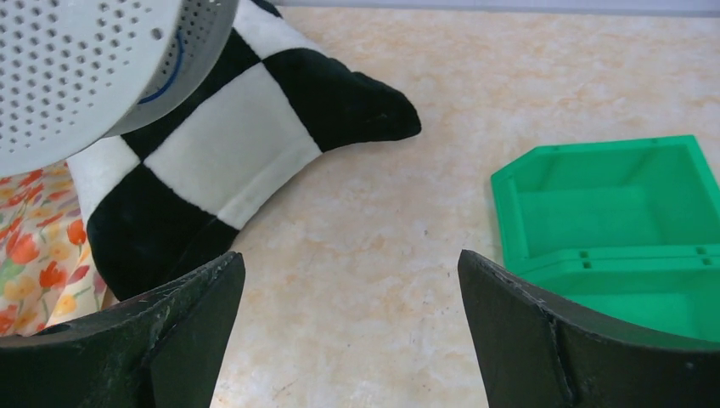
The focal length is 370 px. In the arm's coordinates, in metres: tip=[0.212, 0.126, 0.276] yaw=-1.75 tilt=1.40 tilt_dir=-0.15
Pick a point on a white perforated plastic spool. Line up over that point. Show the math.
White perforated plastic spool: at (88, 54)
Spot straight below the gripper: (402, 357)
Error right in the image ~ -0.071 m
Error up in the image ~ 0.043 m
Image right, in the arm's axes = (cos(yaw), sin(yaw)) = (cos(-1.75), sin(-1.75)) = (-0.178, -0.984)
Image up, in the arm's axes = (-sin(yaw), cos(yaw)) = (0.984, -0.178)
Move = error right * image right + error up * image up = -0.071 * (-0.178, -0.984) + 0.043 * (0.984, -0.178) = (0.055, 0.062) m
New position = tip + move = (0.212, 0.126) + (0.055, 0.062) = (0.267, 0.188) m
Distance to move = sqrt(0.055**2 + 0.062**2) = 0.083 m
Lined up before moving (within 0.02 m)? 0.083 >= 0.02, so no
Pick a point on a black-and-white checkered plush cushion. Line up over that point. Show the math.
Black-and-white checkered plush cushion: at (176, 180)
Spot straight below the gripper: (402, 357)
Error right in the image ~ -0.213 m
Error up in the image ~ 0.157 m
Image right, in the arm's axes = (cos(yaw), sin(yaw)) = (cos(-1.75), sin(-1.75)) = (-0.178, -0.984)
Image up, in the arm's axes = (-sin(yaw), cos(yaw)) = (0.984, -0.178)
Move = error right * image right + error up * image up = -0.213 * (-0.178, -0.984) + 0.157 * (0.984, -0.178) = (0.192, 0.182) m
New position = tip + move = (0.212, 0.126) + (0.192, 0.182) = (0.404, 0.308) m
Distance to move = sqrt(0.192**2 + 0.182**2) = 0.265 m
Lined up before moving (within 0.02 m)? 0.265 >= 0.02, so no
